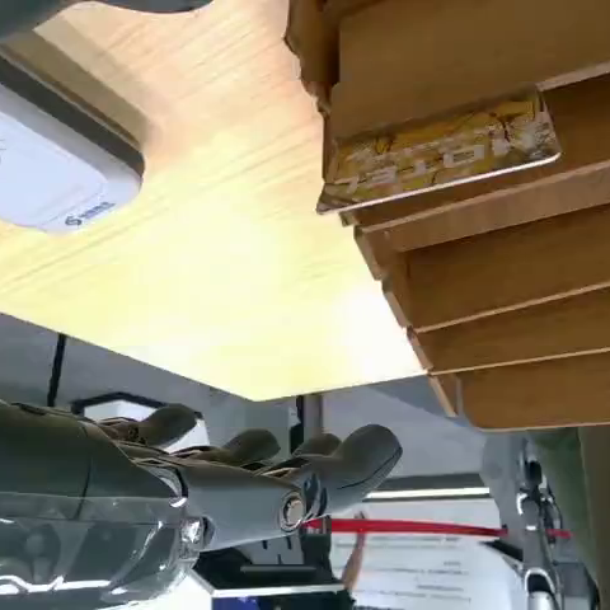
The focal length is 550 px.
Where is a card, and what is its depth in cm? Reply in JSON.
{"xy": [440, 149], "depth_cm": 13.2}
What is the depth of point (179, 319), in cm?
49.2
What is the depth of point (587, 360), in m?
0.22
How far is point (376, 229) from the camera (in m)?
0.18
